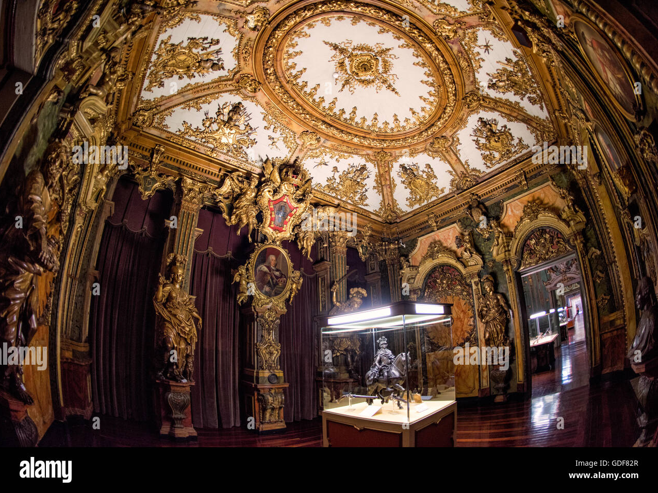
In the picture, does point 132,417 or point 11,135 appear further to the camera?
point 132,417

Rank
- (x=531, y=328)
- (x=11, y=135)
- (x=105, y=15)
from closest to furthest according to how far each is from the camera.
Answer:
(x=11, y=135) < (x=105, y=15) < (x=531, y=328)

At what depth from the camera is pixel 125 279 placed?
7.70m

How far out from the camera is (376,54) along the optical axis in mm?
7434

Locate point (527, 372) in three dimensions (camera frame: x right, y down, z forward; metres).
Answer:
(4.71, 2.99, 8.71)

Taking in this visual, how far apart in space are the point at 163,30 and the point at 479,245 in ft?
29.4

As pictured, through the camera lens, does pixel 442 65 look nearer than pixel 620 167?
No

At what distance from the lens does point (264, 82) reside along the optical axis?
7.74 meters

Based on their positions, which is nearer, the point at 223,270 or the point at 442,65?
the point at 442,65

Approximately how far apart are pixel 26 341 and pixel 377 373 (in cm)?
459

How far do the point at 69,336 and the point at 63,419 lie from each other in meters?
1.52

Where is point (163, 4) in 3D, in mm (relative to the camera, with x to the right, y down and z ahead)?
(-2522, -3692, 5607)

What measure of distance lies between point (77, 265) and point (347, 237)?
708cm

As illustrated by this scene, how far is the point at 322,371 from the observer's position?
697 cm

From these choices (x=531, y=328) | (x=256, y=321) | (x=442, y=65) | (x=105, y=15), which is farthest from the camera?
(x=531, y=328)

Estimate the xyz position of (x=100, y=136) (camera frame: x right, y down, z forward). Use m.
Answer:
(-3.92, -1.89, 6.29)

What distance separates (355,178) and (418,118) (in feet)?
8.58

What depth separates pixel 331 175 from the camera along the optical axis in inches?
419

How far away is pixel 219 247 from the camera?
9173mm

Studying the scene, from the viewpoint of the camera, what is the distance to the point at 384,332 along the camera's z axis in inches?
236

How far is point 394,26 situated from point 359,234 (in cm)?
630

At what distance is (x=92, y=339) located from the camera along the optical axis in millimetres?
6950

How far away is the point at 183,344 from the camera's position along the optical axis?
723 cm
